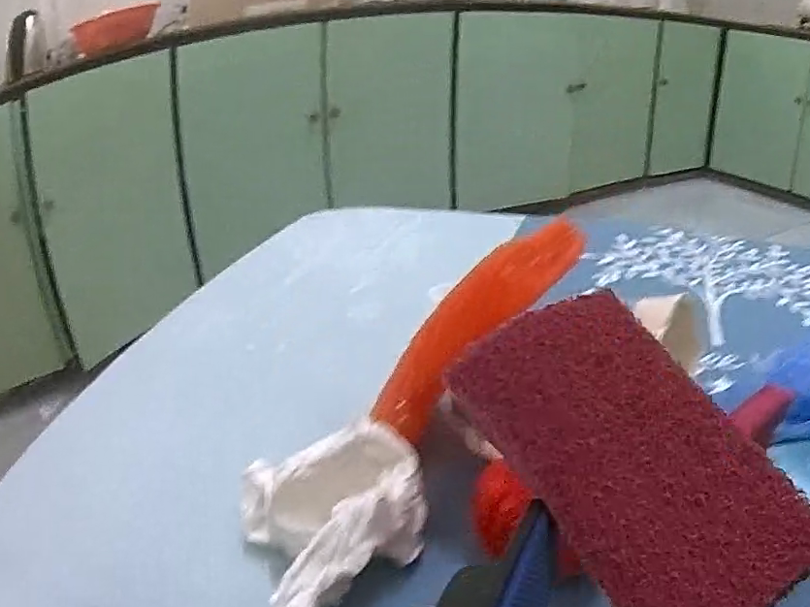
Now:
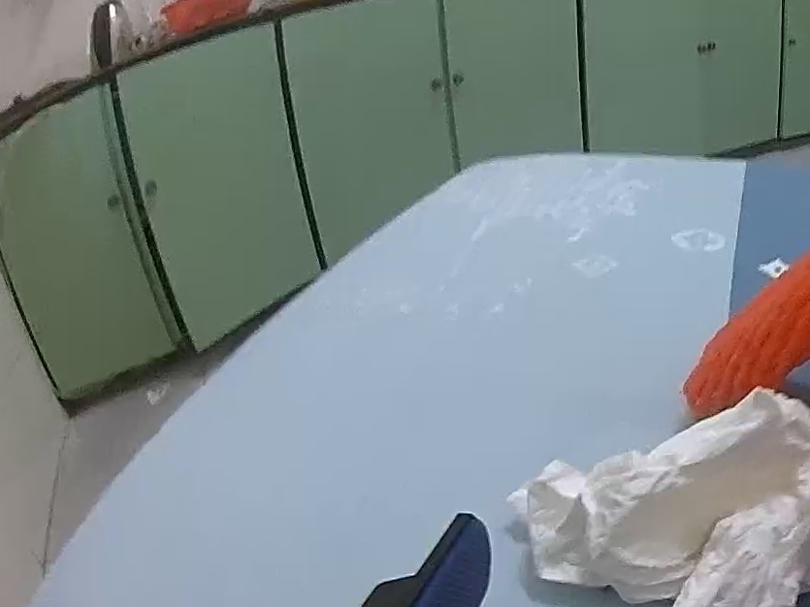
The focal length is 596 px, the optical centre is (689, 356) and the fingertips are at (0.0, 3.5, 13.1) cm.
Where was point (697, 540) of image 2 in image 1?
[325, 515]
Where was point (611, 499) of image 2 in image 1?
[272, 485]
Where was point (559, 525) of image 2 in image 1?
[254, 503]
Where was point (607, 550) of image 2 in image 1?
[271, 519]
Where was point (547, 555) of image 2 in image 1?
[252, 524]
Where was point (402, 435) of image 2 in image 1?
[193, 440]
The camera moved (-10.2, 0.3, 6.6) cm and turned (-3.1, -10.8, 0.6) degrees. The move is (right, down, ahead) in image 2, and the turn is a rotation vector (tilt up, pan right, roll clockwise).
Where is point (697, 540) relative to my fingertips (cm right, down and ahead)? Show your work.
Match in image 1: (325, 515)
Lens distortion: too large to triangulate
Estimated depth ≈ 14.7 cm
Right of the camera ≈ 0.2 cm
Down from the camera ≈ 4.7 cm
Offset = (right, down, depth) - fingertips = (0.2, 4.7, 14.7) - (0.0, 3.5, 13.1) = (0.2, 1.2, 1.6) cm
Between the fingers? maybe
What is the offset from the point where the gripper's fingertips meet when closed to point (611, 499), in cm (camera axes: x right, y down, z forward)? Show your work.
Match in image 1: (272, 485)
Lens distortion: too large to triangulate
Estimated depth ≈ 14.8 cm
Right of the camera = (x - centre x) × depth / focal length = (611 - 689) × 14.8 / 596 = -1.9 cm
Down from the camera = (y - centre y) × depth / focal length = (499 - 356) × 14.8 / 596 = 3.6 cm
Offset = (right, down, depth) - fingertips = (-1.9, 3.6, 14.8) - (0.0, 3.5, 13.1) = (-1.9, 0.1, 1.7) cm
Between the fingers? no
